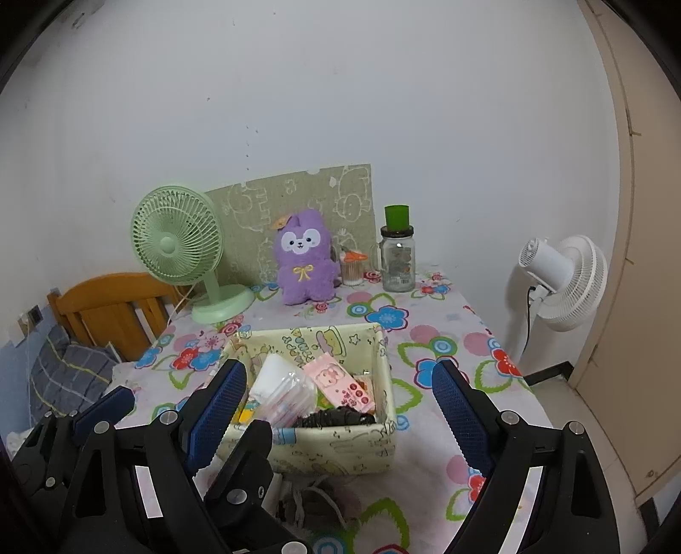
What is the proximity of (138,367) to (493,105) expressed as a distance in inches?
42.57

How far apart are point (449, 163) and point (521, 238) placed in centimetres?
34.0

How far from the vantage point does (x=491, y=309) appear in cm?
77.3

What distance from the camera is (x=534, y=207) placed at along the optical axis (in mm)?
617

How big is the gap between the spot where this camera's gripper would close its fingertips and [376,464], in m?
0.16

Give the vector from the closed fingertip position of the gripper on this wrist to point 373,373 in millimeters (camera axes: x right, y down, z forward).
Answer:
(42, 63, 181)

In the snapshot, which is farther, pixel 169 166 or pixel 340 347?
pixel 169 166

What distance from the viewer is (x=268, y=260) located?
0.69m

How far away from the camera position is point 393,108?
0.52 m

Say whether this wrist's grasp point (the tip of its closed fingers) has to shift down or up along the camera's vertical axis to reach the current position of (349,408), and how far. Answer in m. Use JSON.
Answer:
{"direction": "down", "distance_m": 0.091}

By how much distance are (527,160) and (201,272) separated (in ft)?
3.00

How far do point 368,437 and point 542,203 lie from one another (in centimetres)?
84.7

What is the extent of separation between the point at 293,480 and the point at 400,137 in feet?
2.28

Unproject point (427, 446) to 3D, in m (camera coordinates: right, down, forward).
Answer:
(0.101, 0.175, 0.248)

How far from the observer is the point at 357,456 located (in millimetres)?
205

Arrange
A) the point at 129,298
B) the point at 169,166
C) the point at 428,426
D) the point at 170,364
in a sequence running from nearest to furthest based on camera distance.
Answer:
the point at 428,426, the point at 170,364, the point at 169,166, the point at 129,298

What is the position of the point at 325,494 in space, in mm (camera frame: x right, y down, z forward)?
(-11, 181, 183)

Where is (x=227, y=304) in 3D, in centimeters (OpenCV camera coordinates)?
(-26.3, 2.9, 58.3)

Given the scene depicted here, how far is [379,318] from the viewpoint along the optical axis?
497 mm

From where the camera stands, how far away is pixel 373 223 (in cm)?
65.2

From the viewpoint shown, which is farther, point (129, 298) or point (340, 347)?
point (129, 298)

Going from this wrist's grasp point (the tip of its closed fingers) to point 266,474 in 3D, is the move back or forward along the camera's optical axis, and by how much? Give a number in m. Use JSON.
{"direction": "back", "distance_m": 0.047}

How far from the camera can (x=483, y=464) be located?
0.198 ft

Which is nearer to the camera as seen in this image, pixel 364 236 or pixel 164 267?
pixel 164 267

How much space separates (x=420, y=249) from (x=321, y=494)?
62.8 centimetres

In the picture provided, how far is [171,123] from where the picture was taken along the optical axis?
0.49 metres

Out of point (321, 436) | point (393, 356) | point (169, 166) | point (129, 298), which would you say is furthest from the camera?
point (129, 298)
